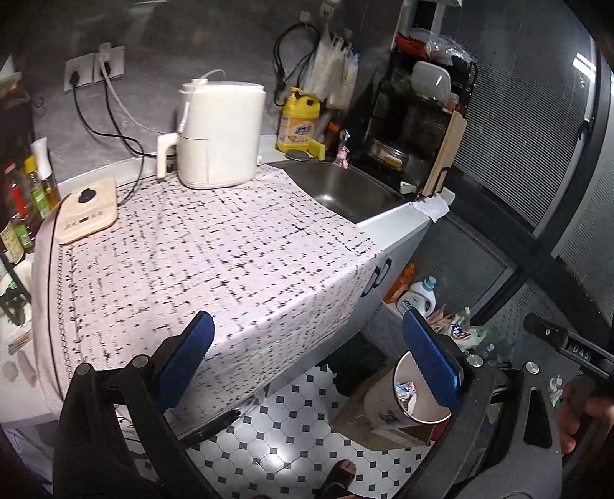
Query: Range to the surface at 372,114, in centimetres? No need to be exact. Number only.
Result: 82
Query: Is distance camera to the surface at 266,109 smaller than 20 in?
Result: No.
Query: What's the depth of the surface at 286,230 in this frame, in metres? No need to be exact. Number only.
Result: 0.48
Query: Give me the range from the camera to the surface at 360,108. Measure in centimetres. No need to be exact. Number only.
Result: 81
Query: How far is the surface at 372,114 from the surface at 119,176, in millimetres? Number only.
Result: 928
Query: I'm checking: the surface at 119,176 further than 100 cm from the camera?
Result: No.
